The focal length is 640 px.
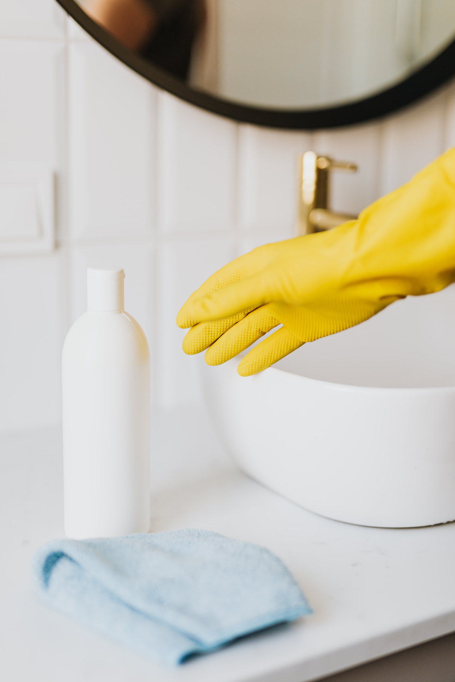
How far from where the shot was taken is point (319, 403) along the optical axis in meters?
0.49

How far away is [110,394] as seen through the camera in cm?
46

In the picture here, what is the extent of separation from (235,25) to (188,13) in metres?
0.06

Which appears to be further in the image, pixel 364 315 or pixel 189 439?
pixel 189 439

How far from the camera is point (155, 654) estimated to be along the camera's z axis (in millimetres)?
365

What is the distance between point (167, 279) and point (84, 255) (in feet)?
0.37

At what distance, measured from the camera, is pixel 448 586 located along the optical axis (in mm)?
458

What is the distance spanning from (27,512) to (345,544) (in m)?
0.28

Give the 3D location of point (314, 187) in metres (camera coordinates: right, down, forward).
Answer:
(0.11, -0.20, 0.82)

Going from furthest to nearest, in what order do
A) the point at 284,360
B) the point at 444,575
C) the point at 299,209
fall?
the point at 299,209 > the point at 284,360 > the point at 444,575

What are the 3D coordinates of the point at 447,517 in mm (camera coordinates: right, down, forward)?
(183, 147, 526)

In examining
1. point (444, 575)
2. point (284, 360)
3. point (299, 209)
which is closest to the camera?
point (444, 575)

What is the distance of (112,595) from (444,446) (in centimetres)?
27

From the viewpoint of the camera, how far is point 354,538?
0.52 m

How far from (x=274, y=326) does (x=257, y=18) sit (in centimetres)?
44

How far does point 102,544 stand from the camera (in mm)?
437

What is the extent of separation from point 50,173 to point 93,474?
0.39m

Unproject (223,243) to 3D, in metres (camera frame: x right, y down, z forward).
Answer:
(-0.01, -0.13, 0.84)

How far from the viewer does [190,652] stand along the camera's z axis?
37cm

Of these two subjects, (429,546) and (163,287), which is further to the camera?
(163,287)

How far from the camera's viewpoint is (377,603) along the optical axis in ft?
1.43

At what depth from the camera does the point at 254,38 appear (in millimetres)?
772
